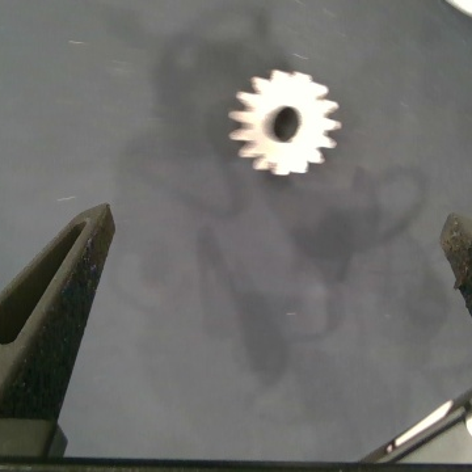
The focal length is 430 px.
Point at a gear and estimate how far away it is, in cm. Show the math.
Position in the image: (285, 122)
Endpoints: (271, 171), (297, 74)
Size in pixels = sqrt((297 - 271)**2 + (171 - 74)**2) = 100 px
Physical size ~ 4.2 cm
Depth = focal length * physical size / size in pixels = 430 * 4.2 / 100 = 18.1 cm
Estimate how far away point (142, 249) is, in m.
0.220
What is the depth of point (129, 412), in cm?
25.7
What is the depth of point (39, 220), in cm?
20.9
